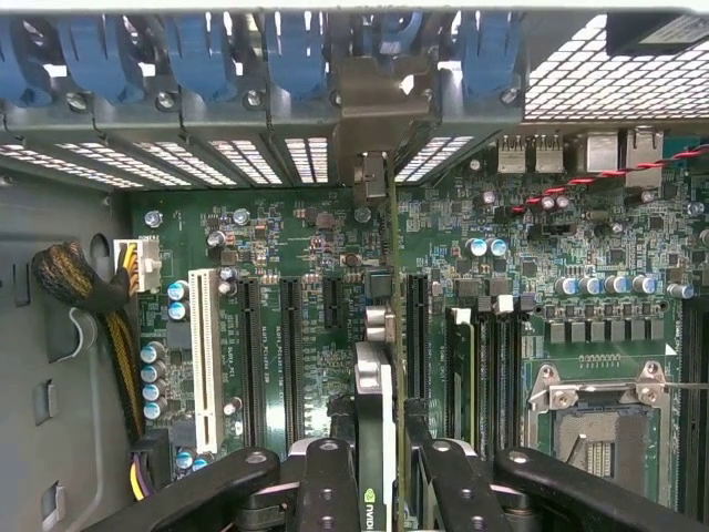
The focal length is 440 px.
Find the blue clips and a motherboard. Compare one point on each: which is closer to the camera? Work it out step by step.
Blue clips: at (295, 50), depth ≈ 8.8 cm
Motherboard: at (299, 233), depth ≈ 21.2 cm
Depths: 8.8 < 21.2
Closer: blue clips
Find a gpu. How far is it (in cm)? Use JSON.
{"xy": [373, 387], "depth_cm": 12.8}
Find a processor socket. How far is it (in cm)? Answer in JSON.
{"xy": [598, 427], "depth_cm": 22.2}
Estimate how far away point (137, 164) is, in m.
0.146
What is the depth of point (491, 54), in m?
0.091
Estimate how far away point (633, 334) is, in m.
0.219
